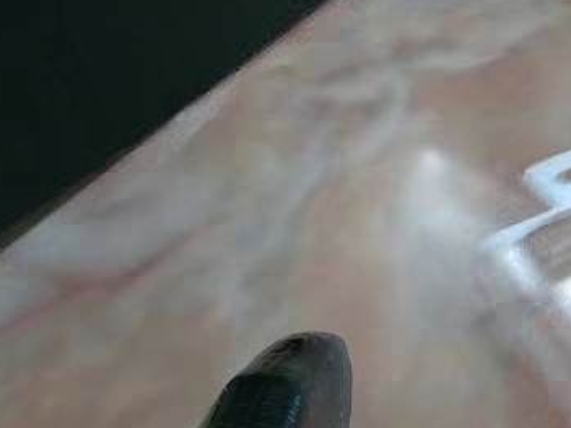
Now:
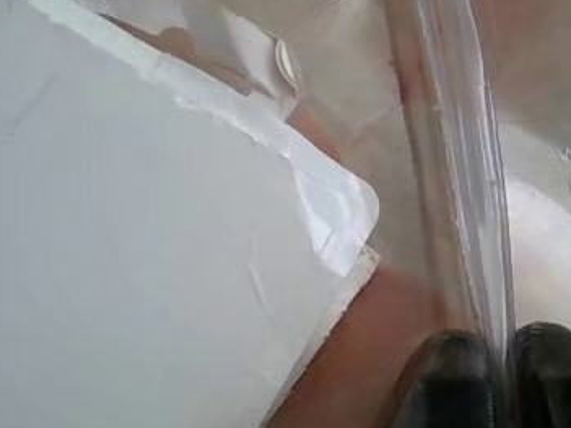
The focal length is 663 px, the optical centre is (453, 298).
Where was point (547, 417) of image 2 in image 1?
on the gripper
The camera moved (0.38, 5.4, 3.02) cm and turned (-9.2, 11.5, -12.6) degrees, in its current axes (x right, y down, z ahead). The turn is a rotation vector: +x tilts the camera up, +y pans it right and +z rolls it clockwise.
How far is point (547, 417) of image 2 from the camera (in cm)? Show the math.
In image 1: it moves with the camera, so can't triangulate
Depth ≈ 7.4 cm
